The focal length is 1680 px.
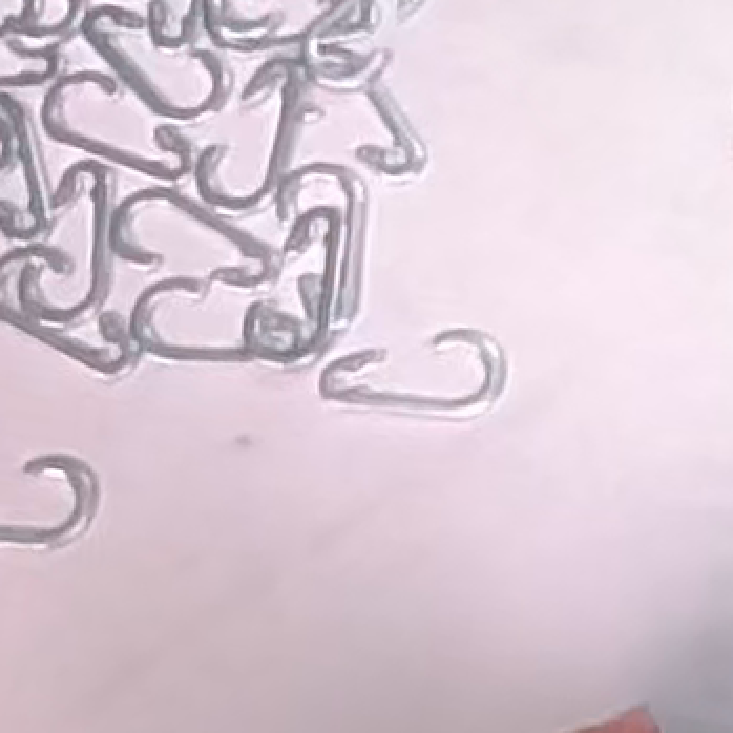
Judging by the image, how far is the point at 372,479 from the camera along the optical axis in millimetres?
339

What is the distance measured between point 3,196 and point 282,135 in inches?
2.36

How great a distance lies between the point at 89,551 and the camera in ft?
1.113

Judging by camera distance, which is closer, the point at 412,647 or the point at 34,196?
the point at 412,647

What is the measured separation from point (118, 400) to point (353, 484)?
0.051m

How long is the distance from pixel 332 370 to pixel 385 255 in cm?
2.7

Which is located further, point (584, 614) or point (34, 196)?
point (34, 196)

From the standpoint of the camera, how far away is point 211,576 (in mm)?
334

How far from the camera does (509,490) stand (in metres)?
0.335

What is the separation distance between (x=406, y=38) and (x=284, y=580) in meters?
0.121

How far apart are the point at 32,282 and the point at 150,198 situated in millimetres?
30

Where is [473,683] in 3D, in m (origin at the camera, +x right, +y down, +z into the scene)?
(0.021, 0.061, 0.321)

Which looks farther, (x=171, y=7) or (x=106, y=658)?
(x=171, y=7)

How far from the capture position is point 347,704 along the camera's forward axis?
0.322 metres

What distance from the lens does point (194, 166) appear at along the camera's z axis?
14.16 inches

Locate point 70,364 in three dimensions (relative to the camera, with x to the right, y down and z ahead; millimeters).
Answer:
(-60, -1, 349)

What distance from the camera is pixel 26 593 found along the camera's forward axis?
0.337 m

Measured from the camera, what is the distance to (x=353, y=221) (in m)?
0.353

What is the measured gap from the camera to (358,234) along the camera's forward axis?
1.158 ft

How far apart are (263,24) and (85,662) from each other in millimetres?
141

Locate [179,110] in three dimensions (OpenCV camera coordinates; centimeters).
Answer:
(-4.0, -5.5, 36.4)
